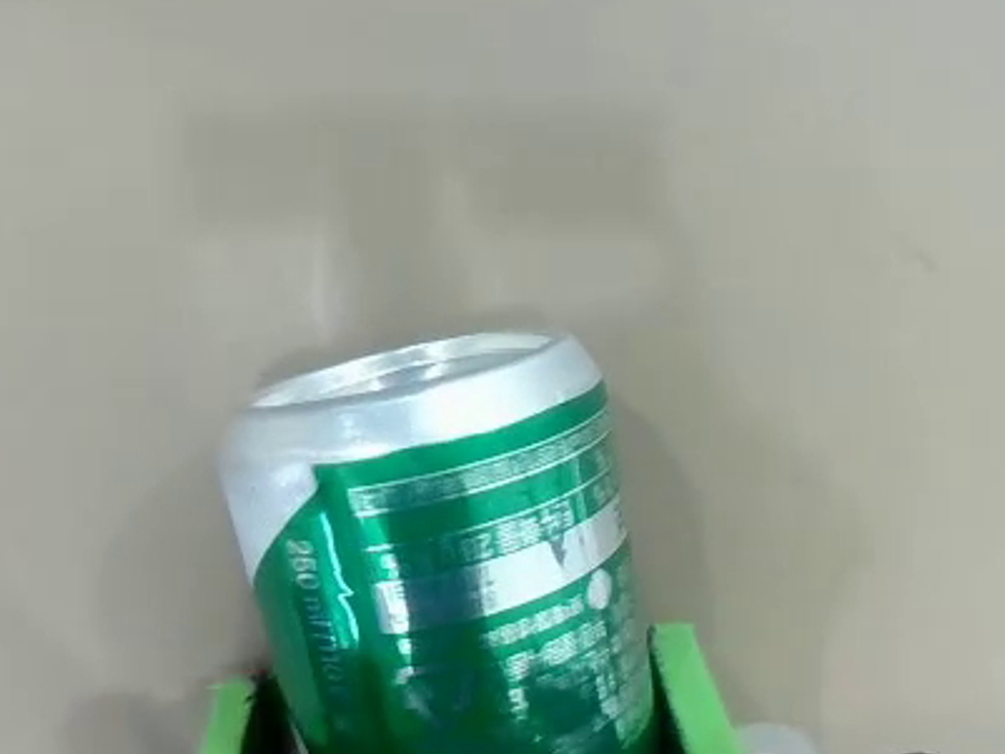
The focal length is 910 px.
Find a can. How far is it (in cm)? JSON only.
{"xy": [419, 494], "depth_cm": 10.1}
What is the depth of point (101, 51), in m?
0.13
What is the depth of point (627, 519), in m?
0.15
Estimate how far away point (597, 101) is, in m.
0.14
